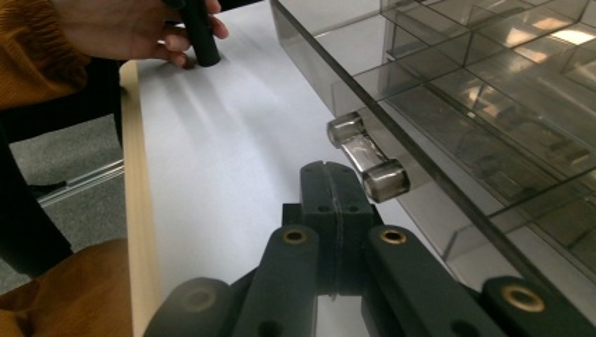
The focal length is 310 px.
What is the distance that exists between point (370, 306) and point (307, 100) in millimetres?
204

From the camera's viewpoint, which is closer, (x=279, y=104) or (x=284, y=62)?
(x=279, y=104)

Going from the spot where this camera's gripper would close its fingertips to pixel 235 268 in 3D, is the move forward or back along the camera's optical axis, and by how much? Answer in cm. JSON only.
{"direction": "forward", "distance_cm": 5.2}

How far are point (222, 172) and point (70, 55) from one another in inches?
7.33

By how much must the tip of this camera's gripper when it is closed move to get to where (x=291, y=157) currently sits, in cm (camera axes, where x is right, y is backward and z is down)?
(-1.3, -10.1, -1.4)

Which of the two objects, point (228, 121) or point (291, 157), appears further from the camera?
point (228, 121)

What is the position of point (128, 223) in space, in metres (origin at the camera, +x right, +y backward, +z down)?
(-0.121, -0.218, 0.040)

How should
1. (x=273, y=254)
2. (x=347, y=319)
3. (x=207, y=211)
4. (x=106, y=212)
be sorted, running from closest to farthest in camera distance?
(x=273, y=254), (x=347, y=319), (x=207, y=211), (x=106, y=212)

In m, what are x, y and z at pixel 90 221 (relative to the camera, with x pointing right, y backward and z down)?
(-0.738, -1.082, 0.190)

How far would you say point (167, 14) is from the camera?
0.995 ft

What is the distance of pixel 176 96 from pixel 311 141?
14.8cm

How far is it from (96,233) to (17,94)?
3.196 feet

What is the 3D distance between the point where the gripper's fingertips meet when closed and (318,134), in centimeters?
11.8

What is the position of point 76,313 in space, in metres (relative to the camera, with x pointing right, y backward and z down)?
(-0.214, -0.294, 0.142)

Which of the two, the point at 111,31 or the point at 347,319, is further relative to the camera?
the point at 111,31

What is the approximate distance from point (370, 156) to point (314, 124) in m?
0.137

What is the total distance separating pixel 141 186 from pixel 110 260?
0.553ft

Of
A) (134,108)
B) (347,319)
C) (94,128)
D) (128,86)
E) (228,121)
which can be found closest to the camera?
(347,319)

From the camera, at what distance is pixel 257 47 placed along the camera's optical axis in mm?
331

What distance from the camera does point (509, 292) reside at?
0.054 metres

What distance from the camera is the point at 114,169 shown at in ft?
4.082

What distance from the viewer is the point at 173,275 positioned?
6.54 inches

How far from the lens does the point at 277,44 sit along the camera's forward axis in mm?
328

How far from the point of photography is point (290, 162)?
0.211 meters

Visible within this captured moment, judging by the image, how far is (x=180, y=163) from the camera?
0.737ft

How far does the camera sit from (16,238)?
34.9 centimetres

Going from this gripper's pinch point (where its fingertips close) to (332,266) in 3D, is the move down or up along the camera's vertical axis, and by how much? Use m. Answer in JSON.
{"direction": "down", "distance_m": 0.019}
